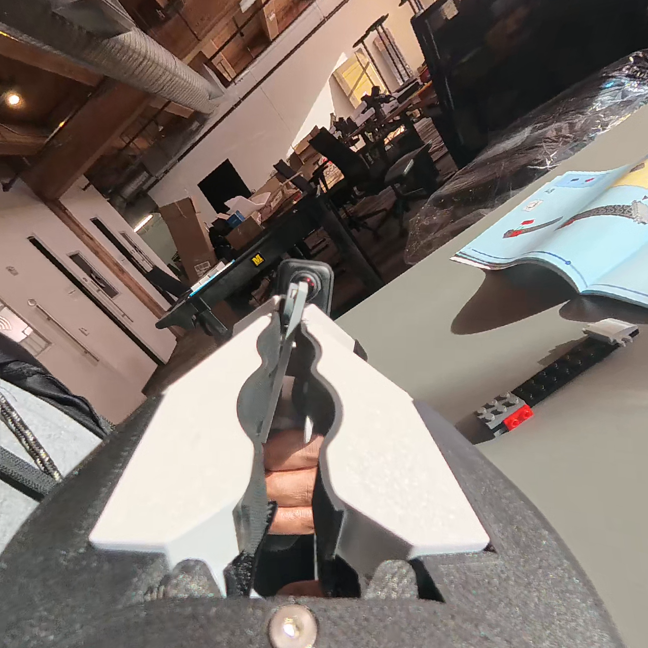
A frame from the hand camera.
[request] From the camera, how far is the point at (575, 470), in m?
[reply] 0.19
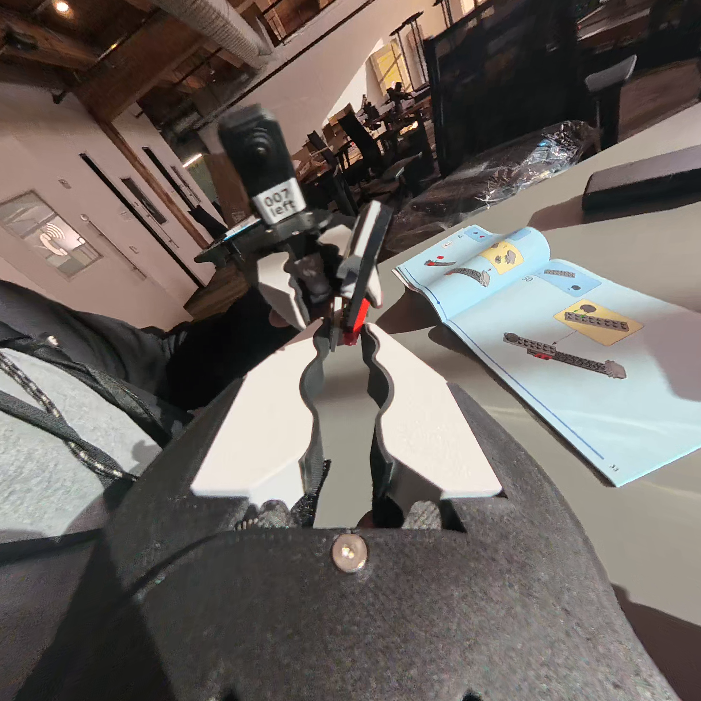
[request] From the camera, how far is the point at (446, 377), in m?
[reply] 0.27
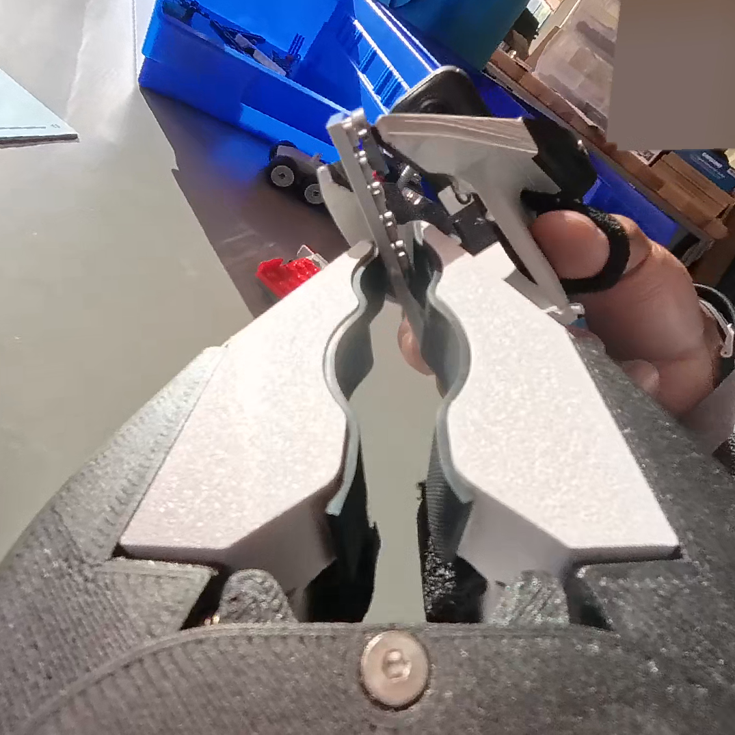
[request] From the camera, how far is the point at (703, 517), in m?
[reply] 0.07
